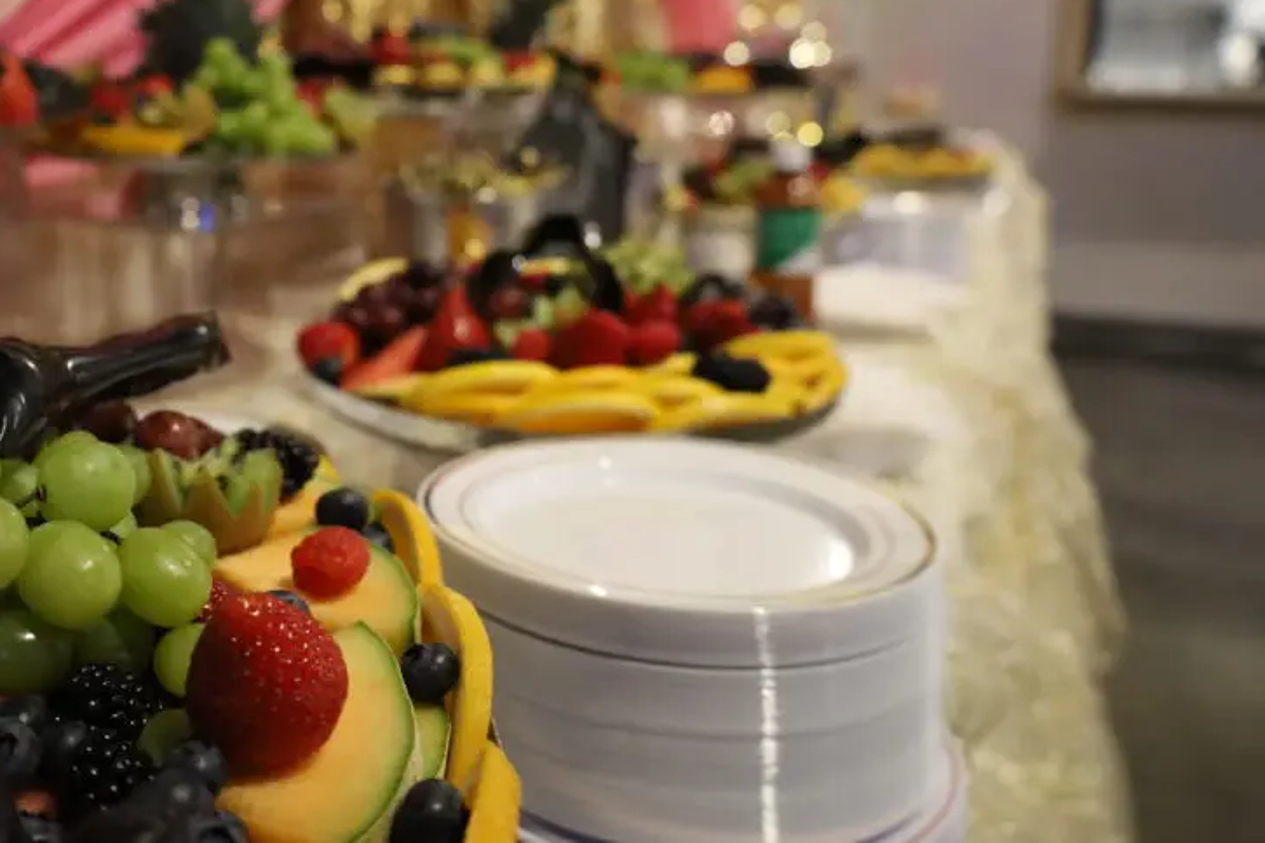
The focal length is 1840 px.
(1) So how far away from us is the cantaloupe slice @ column 345, row 610 in this picture in cm?
Solution: 58.1
